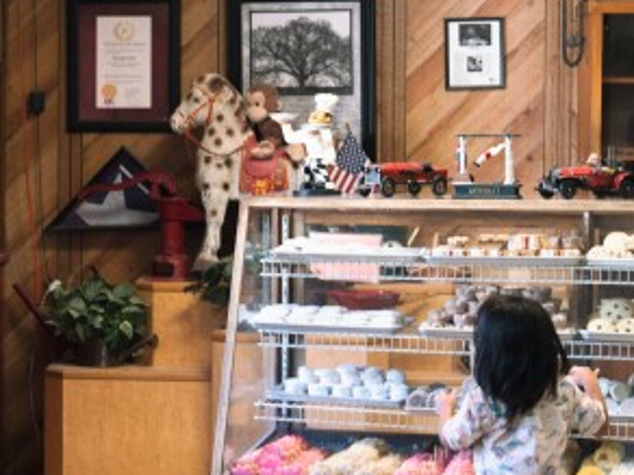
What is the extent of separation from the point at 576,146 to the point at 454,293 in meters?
2.04

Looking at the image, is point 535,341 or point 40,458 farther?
point 40,458

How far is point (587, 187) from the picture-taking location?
5.91m

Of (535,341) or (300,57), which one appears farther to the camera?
(300,57)

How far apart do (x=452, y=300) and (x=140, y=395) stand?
1.68m

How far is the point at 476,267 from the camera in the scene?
556cm

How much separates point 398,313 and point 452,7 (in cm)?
229

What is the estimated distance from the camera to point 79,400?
271 inches

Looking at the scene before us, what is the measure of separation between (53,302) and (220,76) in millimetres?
1133

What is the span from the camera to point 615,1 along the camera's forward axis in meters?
7.38

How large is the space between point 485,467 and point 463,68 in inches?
114

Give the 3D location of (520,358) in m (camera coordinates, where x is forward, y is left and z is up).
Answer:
(4.95, -0.54, -0.33)

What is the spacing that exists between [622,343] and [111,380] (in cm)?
219

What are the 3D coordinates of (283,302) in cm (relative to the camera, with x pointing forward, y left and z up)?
(582, 11, -21)

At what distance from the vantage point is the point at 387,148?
7.61 metres

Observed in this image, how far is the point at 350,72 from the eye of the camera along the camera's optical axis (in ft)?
24.7

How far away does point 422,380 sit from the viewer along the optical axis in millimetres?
5848

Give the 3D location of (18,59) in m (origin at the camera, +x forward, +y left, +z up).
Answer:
(7.48, 1.24, 0.75)

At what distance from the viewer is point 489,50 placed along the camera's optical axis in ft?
24.9

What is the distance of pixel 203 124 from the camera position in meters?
7.22
